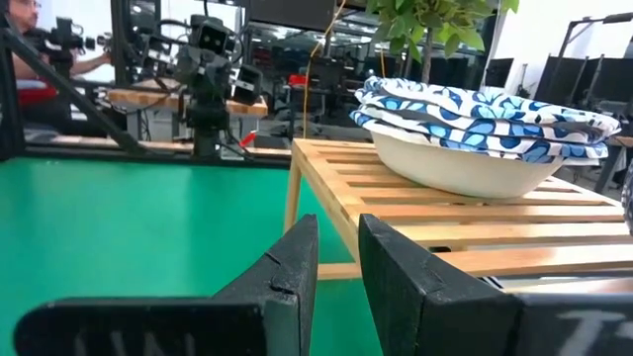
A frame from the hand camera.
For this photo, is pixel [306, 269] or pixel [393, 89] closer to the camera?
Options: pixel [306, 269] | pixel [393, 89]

pixel [306, 269]

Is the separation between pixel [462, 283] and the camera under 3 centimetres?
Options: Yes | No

No

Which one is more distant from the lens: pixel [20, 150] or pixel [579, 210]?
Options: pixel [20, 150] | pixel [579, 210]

pixel [20, 150]

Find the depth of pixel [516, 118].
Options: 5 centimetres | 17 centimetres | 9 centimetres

17 centimetres

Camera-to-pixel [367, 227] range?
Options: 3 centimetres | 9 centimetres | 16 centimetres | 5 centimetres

9 centimetres

